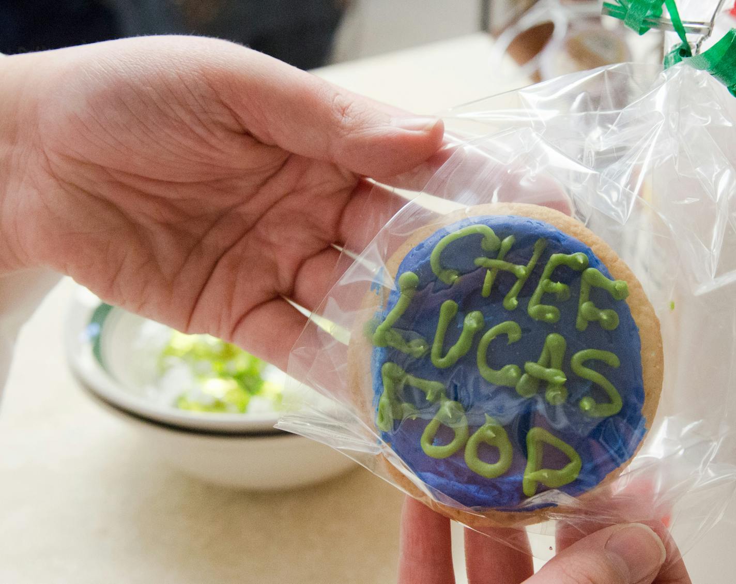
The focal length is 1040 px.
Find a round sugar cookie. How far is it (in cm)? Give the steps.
Location: (508, 364)
Opposite edges: (494, 525), (519, 205)
Size in the image = sqrt((519 - 494)**2 + (525 - 205)**2) = 321 px
Real size ~ 9.0 cm
Distance from the camera = focal length * real size / size in the image = 1040 * 9.0 / 321 = 29.2 cm
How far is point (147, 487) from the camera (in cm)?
39.1
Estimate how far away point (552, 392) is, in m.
0.284
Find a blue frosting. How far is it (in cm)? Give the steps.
Location: (500, 399)
Opposite edges: (456, 223), (568, 494)
Size in the image = sqrt((568 - 456)**2 + (494 - 223)**2) = 293 px
Real size ~ 8.2 cm
Distance from the camera = focal length * real size / size in the image = 1040 * 8.2 / 293 = 29.1 cm
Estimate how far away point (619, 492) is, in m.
0.301
